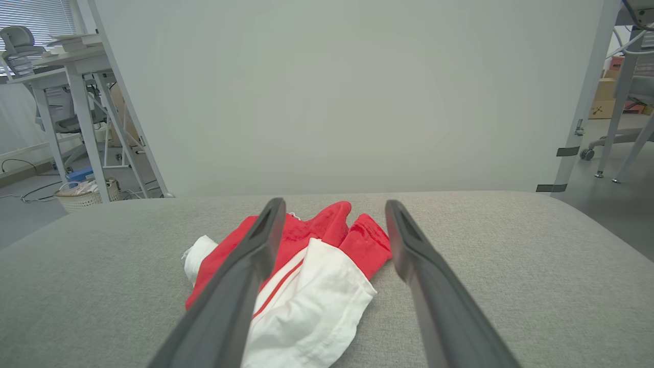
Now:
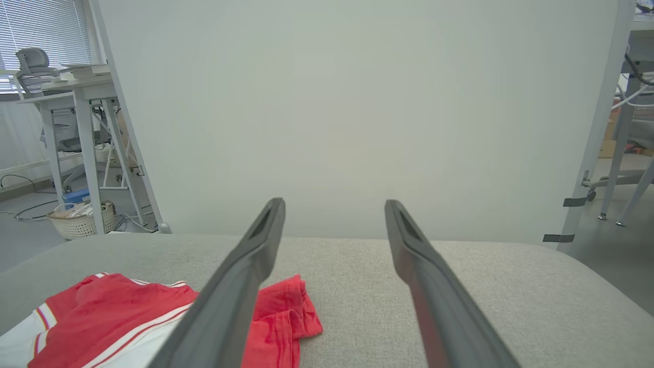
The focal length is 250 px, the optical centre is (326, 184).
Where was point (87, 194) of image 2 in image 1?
[90, 172]
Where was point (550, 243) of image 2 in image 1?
[543, 192]
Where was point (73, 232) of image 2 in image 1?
[80, 208]
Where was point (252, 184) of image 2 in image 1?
[253, 149]
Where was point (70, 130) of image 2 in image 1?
[65, 110]
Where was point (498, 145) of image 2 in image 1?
[494, 97]
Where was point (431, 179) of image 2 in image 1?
[428, 134]
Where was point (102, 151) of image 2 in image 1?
[99, 131]
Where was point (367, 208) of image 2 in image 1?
[366, 167]
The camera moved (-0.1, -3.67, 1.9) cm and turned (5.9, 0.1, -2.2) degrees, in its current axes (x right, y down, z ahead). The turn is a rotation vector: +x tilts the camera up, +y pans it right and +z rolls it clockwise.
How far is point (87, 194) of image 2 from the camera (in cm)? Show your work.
Same point in image 1: (90, 172)
Lens distortion: too large to triangulate
Depth ≈ 147.1 cm
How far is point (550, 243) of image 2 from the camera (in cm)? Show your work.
Same point in image 1: (543, 192)
Lens distortion: small
Without the rotation = (543, 192) rotated by (-5.9, -0.1, 2.2) degrees = (544, 226)
Disparity in y = 226 − 243 = -17 px
Pixels from centre = 226 − 184 = 42 px
Depth = (focal length × move down − pixels from centre × move ahead) / disparity = (250 × (-3.67) − 42 × 1.9) / (-17) = (-917.5 − 79.8) / (-17) = -997.3 / (-17) = 58.7 cm
